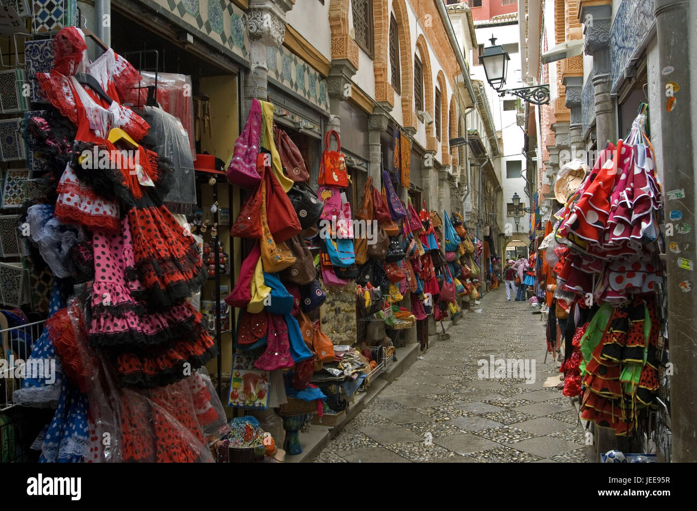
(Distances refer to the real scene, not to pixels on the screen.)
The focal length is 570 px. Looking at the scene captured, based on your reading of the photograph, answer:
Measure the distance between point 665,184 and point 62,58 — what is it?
10.4 feet

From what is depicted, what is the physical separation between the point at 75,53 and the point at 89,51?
1.15 feet

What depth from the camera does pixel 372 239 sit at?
7.84m

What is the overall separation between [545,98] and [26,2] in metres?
9.36

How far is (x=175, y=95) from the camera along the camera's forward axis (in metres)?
3.85

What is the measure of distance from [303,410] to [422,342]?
6.60m

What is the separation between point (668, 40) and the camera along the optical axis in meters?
3.12

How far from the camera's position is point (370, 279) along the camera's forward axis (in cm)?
822

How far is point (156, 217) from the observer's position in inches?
114

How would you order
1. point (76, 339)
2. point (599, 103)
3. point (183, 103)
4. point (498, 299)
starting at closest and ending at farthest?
point (76, 339) < point (183, 103) < point (599, 103) < point (498, 299)

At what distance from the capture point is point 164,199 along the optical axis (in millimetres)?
3266

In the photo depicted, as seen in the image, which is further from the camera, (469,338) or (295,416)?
(469,338)

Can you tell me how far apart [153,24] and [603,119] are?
14.3 feet

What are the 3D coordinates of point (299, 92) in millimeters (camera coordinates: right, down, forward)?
(-518, -1720, 6059)

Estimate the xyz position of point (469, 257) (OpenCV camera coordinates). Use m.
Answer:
(3.75, 0.05, 17.73)

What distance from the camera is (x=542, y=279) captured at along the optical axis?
7867mm

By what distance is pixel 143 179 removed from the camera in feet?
9.36

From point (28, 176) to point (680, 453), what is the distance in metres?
3.81

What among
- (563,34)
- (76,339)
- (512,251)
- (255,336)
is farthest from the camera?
(512,251)

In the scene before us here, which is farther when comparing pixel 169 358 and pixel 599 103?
pixel 599 103

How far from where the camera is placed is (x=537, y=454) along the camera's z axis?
544cm

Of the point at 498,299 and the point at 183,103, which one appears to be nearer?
the point at 183,103

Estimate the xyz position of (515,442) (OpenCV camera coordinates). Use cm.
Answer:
(169, 189, 582)
